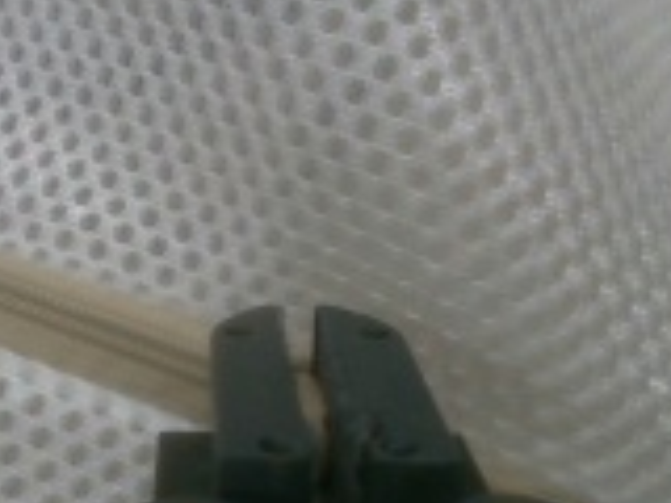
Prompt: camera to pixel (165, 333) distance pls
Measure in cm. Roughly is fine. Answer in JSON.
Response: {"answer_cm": 11}

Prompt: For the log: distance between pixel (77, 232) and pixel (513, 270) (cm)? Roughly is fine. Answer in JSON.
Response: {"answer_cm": 5}

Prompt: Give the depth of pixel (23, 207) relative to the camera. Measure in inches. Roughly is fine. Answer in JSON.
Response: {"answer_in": 5}

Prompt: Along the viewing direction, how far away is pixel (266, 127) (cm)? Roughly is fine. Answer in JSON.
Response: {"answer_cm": 11}

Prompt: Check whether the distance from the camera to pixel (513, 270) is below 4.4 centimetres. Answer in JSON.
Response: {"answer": false}

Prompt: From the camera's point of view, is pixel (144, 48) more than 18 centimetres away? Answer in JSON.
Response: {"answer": false}

